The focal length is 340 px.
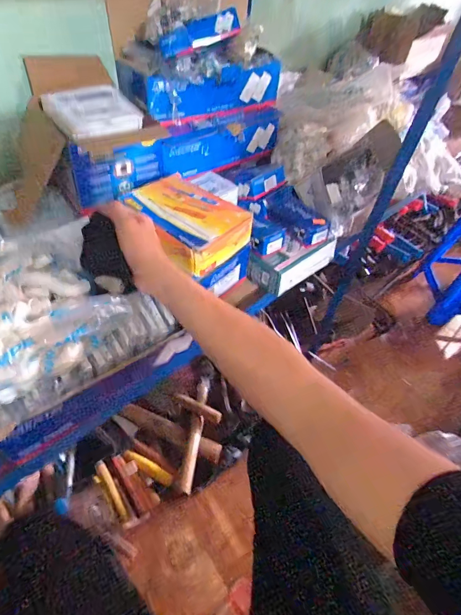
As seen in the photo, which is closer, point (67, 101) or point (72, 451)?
point (67, 101)

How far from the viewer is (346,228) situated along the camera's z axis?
677 mm

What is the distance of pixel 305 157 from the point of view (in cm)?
72.6

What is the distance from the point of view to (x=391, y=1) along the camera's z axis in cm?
104.0

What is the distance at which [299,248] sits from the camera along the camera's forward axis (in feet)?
2.020

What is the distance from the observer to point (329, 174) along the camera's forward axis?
2.360 ft

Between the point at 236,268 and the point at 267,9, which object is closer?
the point at 236,268

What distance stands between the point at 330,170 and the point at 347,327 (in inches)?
29.92

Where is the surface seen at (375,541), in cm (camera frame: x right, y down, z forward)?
(11.3, 18.3, 26.9)

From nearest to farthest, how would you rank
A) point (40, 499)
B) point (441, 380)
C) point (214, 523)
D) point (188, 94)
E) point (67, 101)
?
point (67, 101), point (188, 94), point (40, 499), point (214, 523), point (441, 380)

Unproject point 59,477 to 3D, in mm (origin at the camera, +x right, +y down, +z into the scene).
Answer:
(-403, 401, 810)

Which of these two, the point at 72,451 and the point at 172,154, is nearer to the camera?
the point at 172,154

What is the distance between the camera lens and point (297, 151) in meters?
0.715

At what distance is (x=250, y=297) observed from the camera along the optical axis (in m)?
0.648

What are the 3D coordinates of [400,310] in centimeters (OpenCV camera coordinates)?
(85.3, 1.5, 172.4)

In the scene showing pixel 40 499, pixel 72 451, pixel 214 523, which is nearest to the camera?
pixel 40 499

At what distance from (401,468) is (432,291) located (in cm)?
152.6

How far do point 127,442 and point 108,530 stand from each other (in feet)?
0.628

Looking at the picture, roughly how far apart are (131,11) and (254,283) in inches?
21.17

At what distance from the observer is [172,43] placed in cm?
58.5

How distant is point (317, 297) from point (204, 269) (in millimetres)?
836

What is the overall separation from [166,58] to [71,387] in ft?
1.814

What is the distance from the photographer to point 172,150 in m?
0.626
